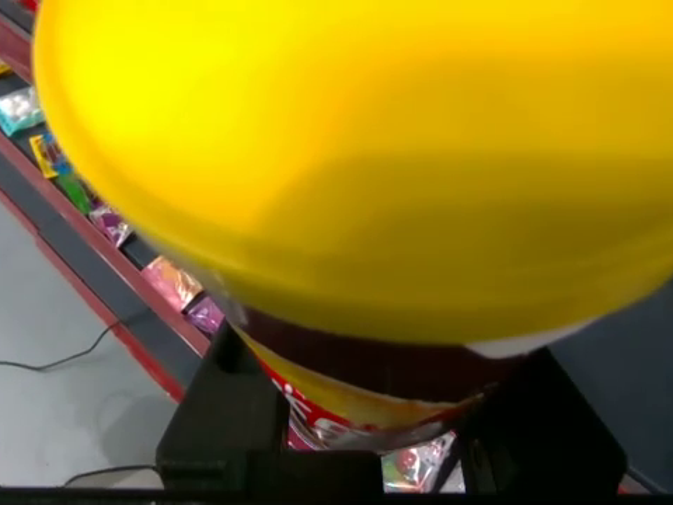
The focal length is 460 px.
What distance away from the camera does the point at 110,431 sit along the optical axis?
1.124m

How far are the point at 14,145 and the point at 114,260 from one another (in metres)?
0.385

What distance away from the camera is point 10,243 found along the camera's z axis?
55.35 inches

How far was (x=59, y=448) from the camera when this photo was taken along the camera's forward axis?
1.105 m

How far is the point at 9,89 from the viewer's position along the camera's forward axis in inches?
42.56

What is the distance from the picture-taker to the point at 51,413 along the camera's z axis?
3.768 ft

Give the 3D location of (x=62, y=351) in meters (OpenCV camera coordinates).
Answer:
(-0.738, 0.267, 1.232)

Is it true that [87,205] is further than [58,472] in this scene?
No

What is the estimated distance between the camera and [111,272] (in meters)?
1.258

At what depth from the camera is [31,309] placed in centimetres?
129.6

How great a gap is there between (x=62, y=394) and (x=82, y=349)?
12.1 cm

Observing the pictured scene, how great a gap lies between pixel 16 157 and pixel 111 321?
1.523ft

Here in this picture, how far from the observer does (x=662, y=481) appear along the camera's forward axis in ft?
0.748

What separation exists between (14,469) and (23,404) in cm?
15.3

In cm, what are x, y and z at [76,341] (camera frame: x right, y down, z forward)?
(-70.8, 24.3, 124.6)

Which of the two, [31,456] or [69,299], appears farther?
[69,299]

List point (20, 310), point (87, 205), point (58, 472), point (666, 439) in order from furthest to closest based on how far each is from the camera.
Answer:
1. point (20, 310)
2. point (58, 472)
3. point (87, 205)
4. point (666, 439)
